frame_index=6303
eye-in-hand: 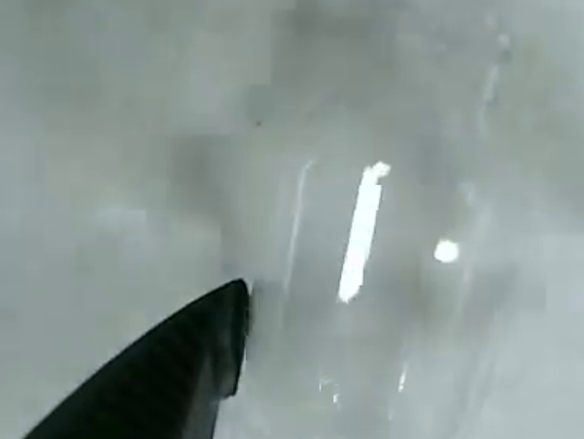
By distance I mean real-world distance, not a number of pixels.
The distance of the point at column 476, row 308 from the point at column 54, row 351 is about 9 cm.
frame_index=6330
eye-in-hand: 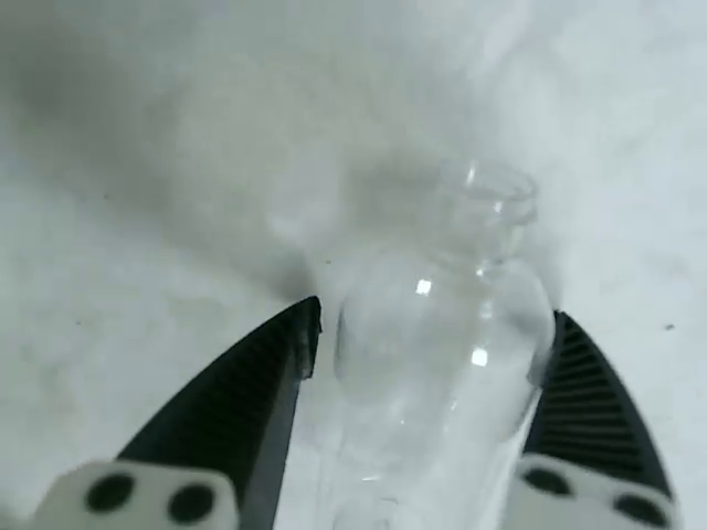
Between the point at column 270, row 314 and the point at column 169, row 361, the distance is 4 cm.
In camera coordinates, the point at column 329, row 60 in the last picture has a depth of 10 cm.
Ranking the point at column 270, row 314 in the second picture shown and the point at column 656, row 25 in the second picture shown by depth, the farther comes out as the point at column 270, row 314 in the second picture shown.
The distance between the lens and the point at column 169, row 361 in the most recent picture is 14 cm.
